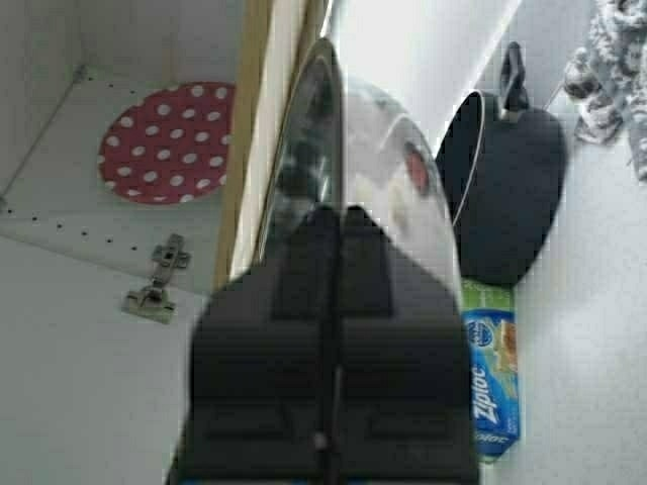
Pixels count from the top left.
Is pixel (84, 445) further back in the scene than pixel (170, 31)?
=> Nope
Which is nearer in depth, pixel (114, 118) or pixel (500, 458)?
=> Pixel (500, 458)
I need to know: is pixel (152, 459) nearer the camera than pixel (74, 120) is?
=> Yep
